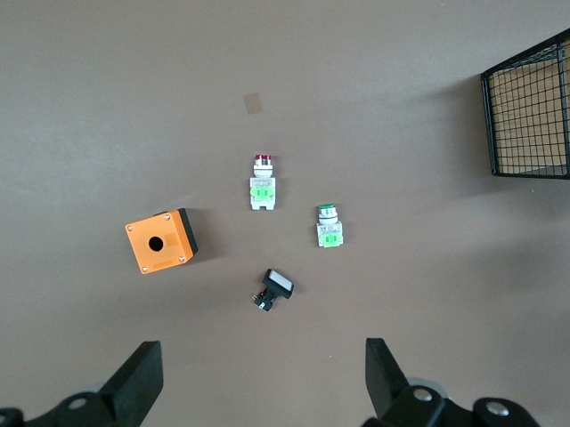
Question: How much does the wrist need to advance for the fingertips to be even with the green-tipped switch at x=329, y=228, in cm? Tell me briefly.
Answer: Estimated 36.2 cm.

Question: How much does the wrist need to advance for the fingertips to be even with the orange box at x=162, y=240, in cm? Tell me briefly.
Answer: Estimated 34.2 cm.

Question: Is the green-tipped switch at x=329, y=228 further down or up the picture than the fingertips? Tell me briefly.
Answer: The green-tipped switch at x=329, y=228 is further up in the picture.

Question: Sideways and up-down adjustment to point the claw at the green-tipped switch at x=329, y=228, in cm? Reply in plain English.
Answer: Needs 7.3 cm right and 1.4 cm up to point at the green-tipped switch at x=329, y=228.

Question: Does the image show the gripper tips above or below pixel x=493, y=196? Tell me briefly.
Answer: The gripper tips appear below pixel x=493, y=196 in the image.

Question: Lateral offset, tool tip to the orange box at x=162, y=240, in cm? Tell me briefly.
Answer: Looks like 17.4 cm left.

